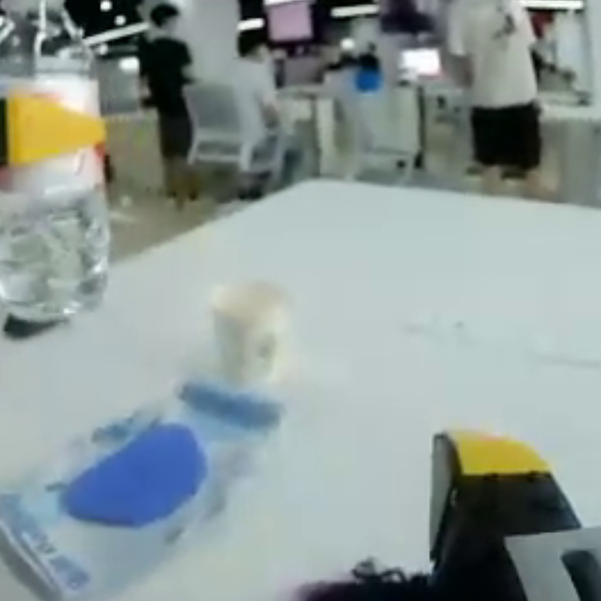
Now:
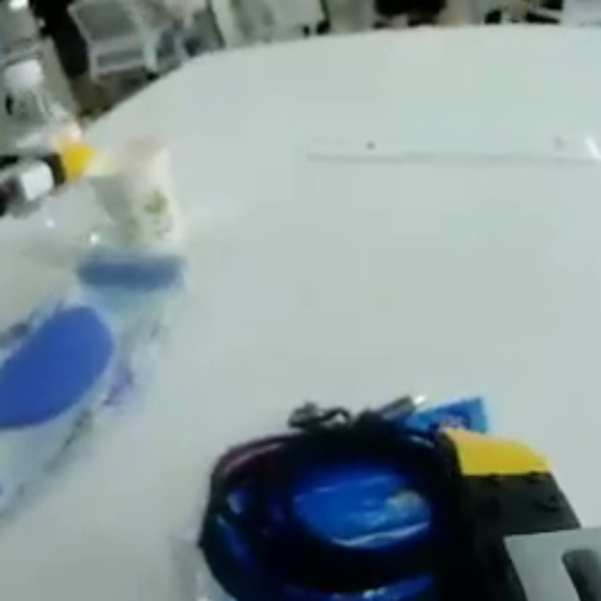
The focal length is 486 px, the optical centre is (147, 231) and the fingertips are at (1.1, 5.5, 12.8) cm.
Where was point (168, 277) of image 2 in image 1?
[266, 421]
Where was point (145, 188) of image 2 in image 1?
[261, 333]
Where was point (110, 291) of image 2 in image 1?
[209, 419]
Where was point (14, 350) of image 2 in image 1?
[112, 451]
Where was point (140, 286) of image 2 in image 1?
[238, 422]
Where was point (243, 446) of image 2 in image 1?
[315, 584]
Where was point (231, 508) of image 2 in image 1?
out of view
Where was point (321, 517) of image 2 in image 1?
out of view
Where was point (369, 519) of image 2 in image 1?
out of view
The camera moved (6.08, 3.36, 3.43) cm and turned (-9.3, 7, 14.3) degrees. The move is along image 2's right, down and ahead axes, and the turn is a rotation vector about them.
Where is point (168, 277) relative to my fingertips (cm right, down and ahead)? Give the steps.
Same point in image 1: (266, 421)
Lens distortion: too large to triangulate
Depth ≈ 33.3 cm
Right of the camera = (x - centre x) · depth / focal length = (168 - 147) · 33.3 / 486 = 1.4 cm
Down from the camera = (y - centre y) · depth / focal length = (277 - 231) · 33.3 / 486 = 3.2 cm
Offset = (right, down, depth) - fingertips = (1.4, 3.2, 33.3) - (1.1, 5.5, 12.8) = (0.3, -2.3, 20.5) cm
Would the fingertips close on that exact spot? no
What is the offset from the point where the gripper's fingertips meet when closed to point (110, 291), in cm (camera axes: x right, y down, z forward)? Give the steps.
Same point in image 1: (209, 419)
Lens distortion: too large to triangulate
Depth ≈ 35.3 cm
Right of the camera = (x - centre x) · depth / focal length = (110 - 147) · 35.3 / 486 = -2.7 cm
Down from the camera = (y - centre y) · depth / focal length = (291 - 231) · 35.3 / 486 = 4.4 cm
Offset = (right, down, depth) - fingertips = (-2.7, 4.4, 35.3) - (1.1, 5.5, 12.8) = (-3.8, -1.1, 22.5) cm
Would the fingertips close on that exact spot? no
